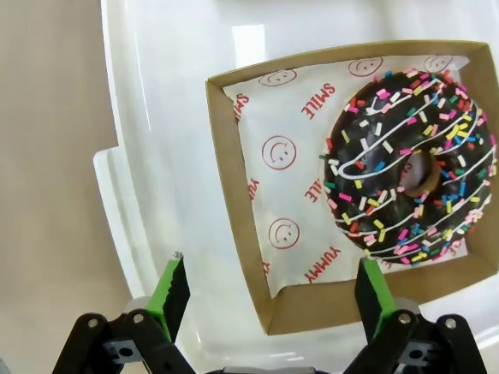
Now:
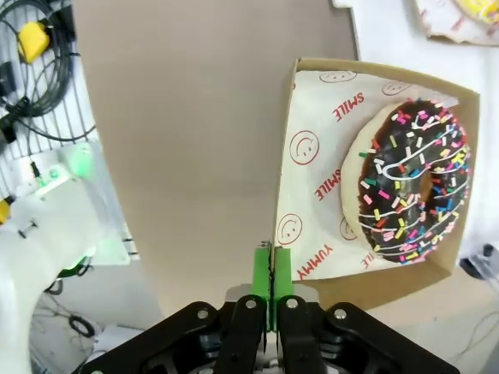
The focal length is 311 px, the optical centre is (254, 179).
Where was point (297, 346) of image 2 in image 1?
on the gripper
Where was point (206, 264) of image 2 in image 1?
[25, 336]
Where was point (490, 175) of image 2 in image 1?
hidden
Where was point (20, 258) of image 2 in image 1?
out of view
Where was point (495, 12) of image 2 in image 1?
out of view
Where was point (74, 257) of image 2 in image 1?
out of view
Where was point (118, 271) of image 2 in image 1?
hidden
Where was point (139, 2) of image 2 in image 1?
out of view
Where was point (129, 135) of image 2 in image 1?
out of view
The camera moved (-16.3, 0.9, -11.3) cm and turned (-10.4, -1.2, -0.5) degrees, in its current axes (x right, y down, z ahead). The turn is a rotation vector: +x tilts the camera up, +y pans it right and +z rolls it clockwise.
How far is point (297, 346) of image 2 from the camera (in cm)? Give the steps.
In image 1: it moves with the camera, so can't triangulate
Depth: about 7.9 cm
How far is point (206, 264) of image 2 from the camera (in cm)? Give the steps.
In image 1: (25, 336)
Lens distortion: too large to triangulate
Depth: about 35.4 cm
